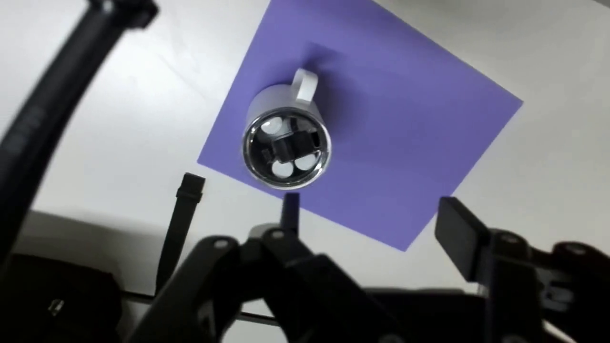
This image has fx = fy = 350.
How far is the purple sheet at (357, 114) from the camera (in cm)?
45.5
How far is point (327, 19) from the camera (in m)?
0.375
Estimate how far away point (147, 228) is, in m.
0.471
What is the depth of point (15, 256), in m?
0.448
